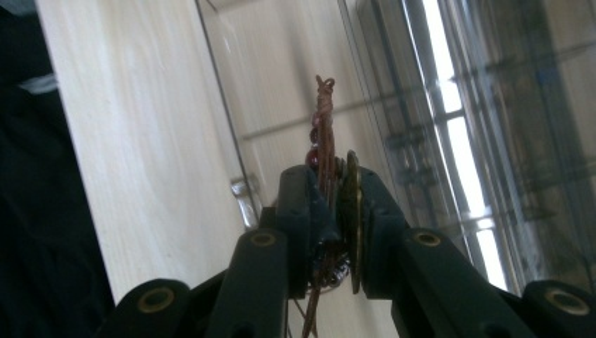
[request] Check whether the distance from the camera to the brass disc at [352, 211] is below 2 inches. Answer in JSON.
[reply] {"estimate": false}
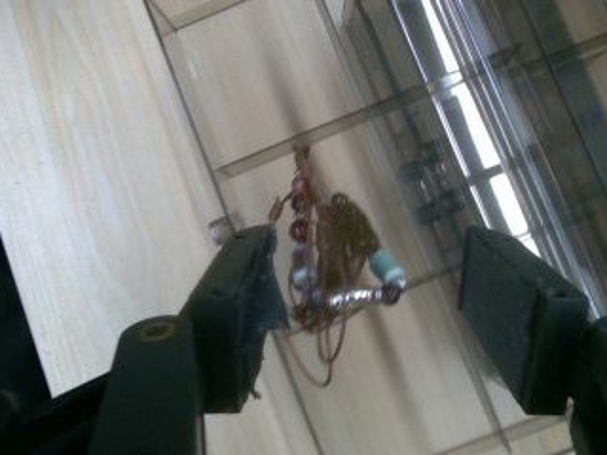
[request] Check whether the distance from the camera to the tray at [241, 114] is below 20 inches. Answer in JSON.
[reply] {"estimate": true}
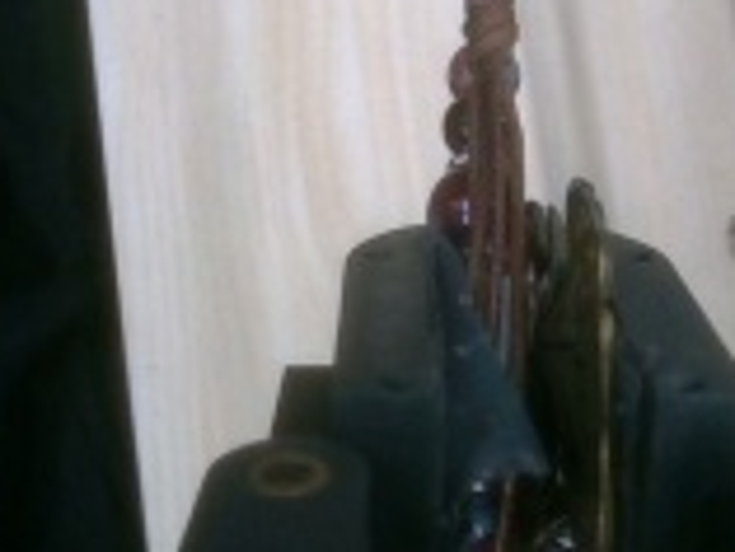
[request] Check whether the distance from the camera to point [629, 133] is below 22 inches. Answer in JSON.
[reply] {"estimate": true}
